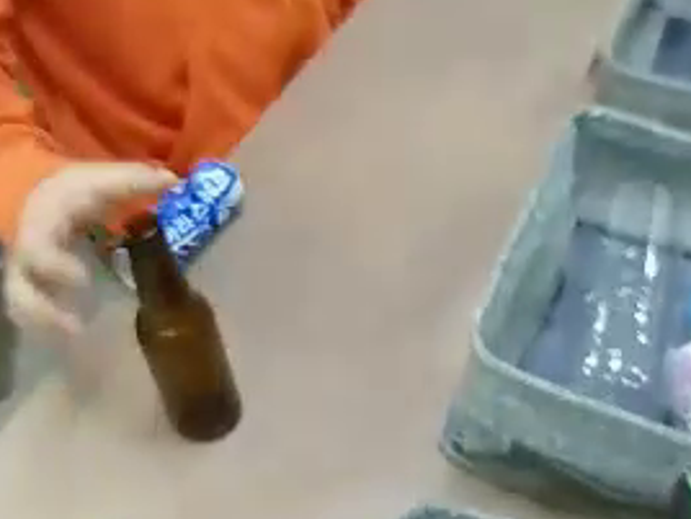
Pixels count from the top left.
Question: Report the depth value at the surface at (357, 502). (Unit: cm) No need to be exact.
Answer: 61

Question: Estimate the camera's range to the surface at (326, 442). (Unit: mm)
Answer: 648

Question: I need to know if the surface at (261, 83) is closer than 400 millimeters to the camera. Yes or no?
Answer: no

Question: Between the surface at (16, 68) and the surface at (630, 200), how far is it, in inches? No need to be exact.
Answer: 22

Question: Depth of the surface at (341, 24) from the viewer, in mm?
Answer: 1031

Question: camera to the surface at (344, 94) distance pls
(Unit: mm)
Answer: 935

